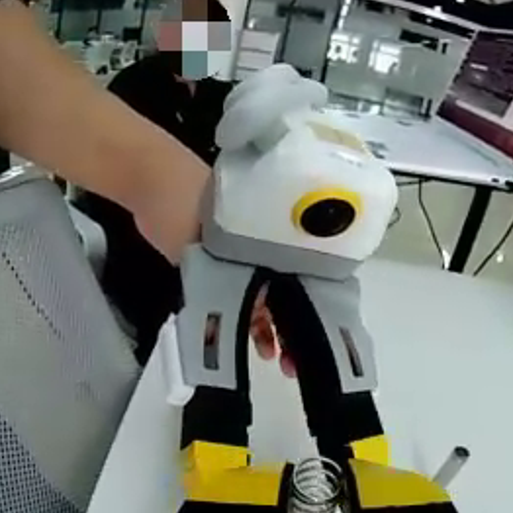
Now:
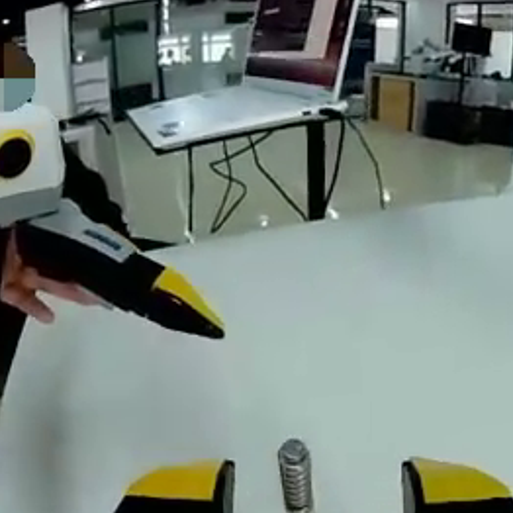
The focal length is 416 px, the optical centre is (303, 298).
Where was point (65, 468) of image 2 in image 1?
hidden
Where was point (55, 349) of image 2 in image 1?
hidden
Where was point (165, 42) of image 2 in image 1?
[336, 37]
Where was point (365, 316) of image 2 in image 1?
[497, 381]
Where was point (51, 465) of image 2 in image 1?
hidden
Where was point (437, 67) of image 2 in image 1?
out of view
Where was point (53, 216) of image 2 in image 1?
moved
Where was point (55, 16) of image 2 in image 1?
out of view
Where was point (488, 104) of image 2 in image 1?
out of view
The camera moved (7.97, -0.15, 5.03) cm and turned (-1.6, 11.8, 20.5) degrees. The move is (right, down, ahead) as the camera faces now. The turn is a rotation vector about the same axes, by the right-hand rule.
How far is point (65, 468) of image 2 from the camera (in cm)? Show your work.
In image 1: hidden, so can't triangulate
Depth by eye ≈ 23.2 cm
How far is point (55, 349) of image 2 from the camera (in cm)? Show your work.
In image 1: hidden, so can't triangulate
Depth by eye ≈ 34.7 cm
